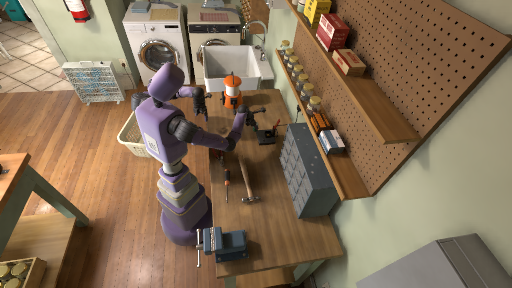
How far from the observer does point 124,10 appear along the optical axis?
293.3 cm

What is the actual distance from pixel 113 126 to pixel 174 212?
168.0 cm

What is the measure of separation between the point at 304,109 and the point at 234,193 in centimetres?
58.0

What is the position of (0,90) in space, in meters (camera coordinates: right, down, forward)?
(-3.174, -0.665, 2.951)

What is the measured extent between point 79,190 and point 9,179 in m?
0.98

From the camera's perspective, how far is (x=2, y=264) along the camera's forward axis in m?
1.50

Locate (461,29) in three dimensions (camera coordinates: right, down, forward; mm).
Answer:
(457, -255, 528)

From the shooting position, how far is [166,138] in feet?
3.72

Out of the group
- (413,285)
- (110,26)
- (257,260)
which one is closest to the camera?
(413,285)

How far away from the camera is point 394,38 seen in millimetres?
718

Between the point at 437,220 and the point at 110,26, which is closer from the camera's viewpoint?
the point at 437,220

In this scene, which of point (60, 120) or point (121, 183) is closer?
point (121, 183)

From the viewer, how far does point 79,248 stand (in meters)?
1.85

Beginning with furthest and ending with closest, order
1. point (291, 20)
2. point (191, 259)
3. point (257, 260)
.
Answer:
point (191, 259) → point (291, 20) → point (257, 260)

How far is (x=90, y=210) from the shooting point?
2.05 metres

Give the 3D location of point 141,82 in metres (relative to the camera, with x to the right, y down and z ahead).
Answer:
(-1.570, -0.843, 3.256)

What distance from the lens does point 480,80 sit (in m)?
0.52

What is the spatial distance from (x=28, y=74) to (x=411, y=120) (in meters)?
4.40

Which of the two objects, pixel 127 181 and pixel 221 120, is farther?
pixel 127 181

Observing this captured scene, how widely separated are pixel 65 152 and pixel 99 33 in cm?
132.1

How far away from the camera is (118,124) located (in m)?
2.72

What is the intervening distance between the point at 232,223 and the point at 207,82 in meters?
1.25

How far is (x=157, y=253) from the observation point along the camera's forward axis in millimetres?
1864
